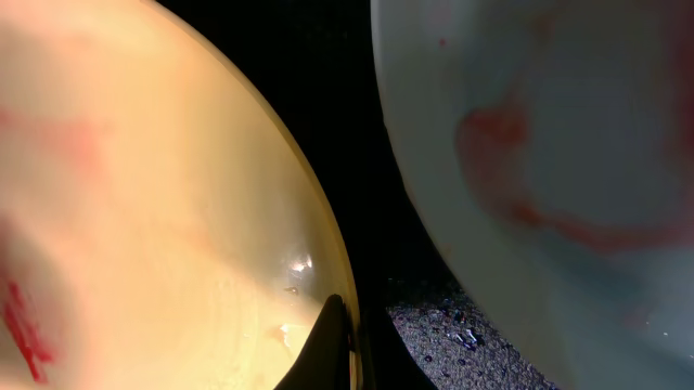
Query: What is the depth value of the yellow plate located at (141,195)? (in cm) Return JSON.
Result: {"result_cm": 10.7}
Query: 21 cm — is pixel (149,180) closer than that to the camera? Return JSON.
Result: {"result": true}
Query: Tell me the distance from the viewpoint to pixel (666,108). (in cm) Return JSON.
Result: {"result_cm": 7.7}
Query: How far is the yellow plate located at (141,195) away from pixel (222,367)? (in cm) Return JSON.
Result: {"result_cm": 6.1}
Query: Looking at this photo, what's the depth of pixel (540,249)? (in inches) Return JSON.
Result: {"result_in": 3.5}
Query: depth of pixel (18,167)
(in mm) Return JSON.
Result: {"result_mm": 114}
